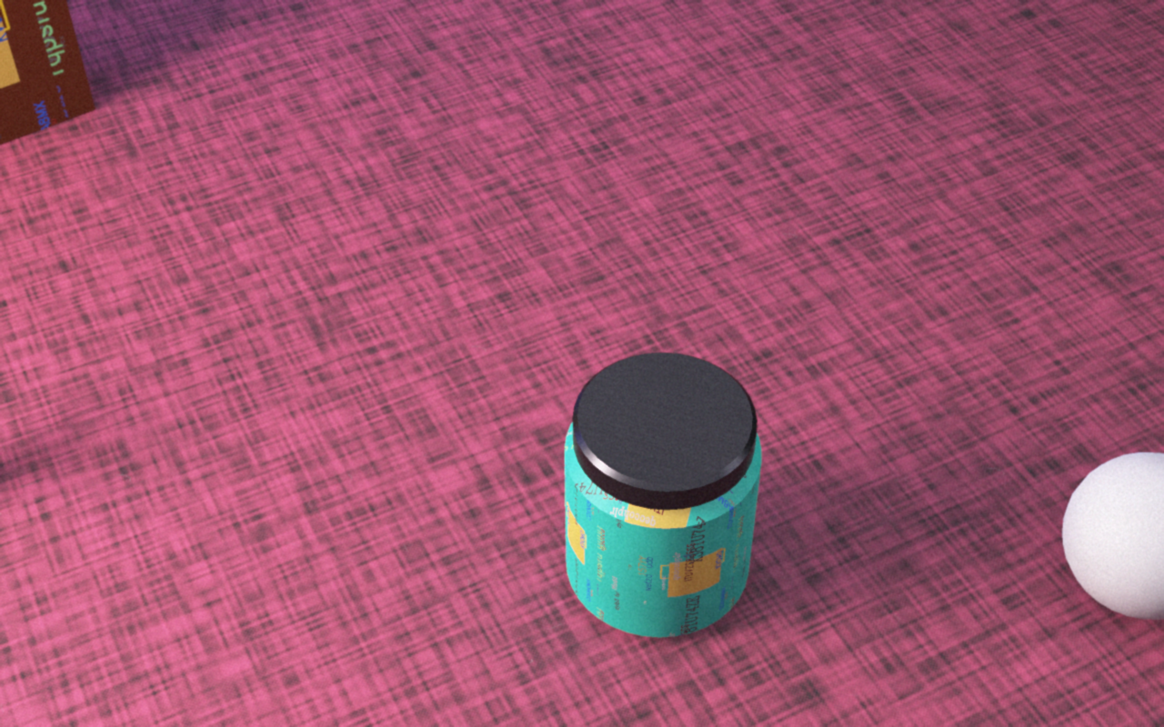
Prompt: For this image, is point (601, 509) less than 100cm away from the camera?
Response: Yep.

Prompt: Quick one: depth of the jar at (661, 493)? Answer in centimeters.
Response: Judging by eye, the jar at (661, 493) is 61.8cm from the camera.

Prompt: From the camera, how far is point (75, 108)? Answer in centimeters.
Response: Judging by eye, point (75, 108) is 91.2cm from the camera.

